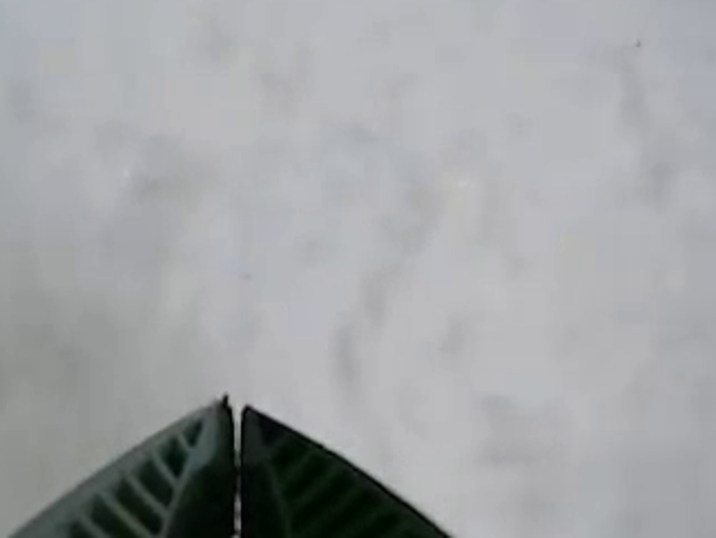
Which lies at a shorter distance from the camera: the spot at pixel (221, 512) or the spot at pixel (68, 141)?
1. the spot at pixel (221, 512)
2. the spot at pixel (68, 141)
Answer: 1
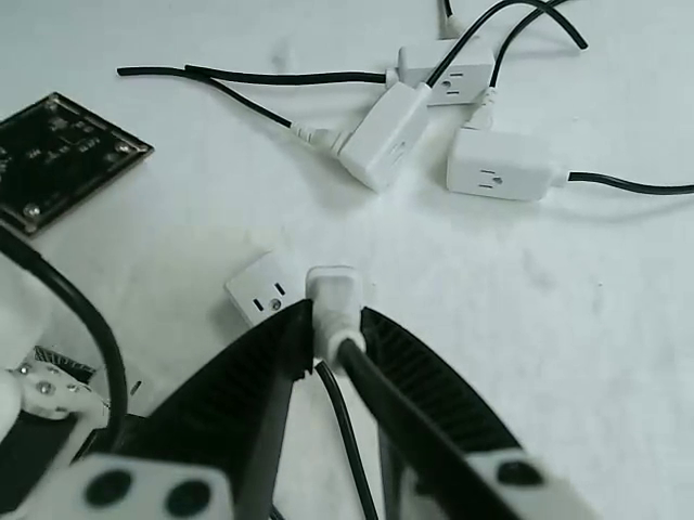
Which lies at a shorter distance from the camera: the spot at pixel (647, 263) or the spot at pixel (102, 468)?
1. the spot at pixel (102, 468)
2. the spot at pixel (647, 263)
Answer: 1
